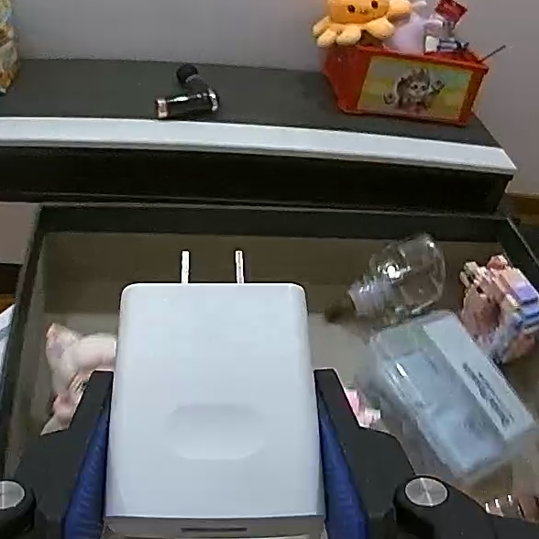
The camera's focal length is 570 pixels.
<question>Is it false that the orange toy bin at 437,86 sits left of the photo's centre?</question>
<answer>Yes.</answer>
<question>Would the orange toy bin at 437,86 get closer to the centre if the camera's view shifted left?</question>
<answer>No.</answer>
